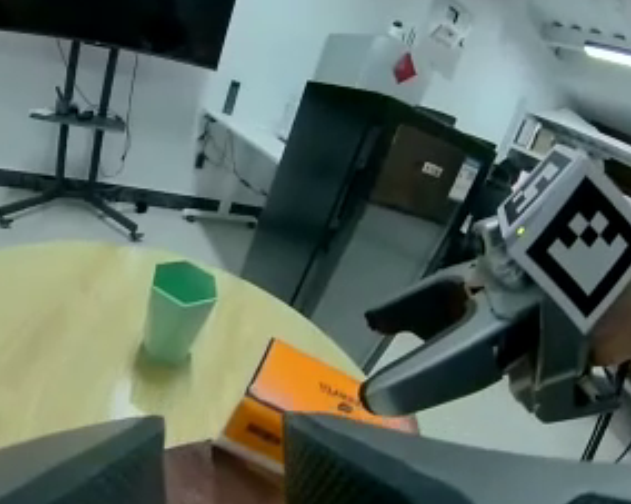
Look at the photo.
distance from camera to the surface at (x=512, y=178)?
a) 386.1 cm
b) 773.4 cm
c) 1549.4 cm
a
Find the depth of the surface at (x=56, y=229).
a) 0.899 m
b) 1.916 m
b
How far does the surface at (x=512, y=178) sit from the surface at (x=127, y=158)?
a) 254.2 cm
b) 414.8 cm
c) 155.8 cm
b
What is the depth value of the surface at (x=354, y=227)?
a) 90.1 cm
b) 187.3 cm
a
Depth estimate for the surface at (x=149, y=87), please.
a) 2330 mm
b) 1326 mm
a
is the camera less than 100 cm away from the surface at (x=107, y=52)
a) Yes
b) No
b
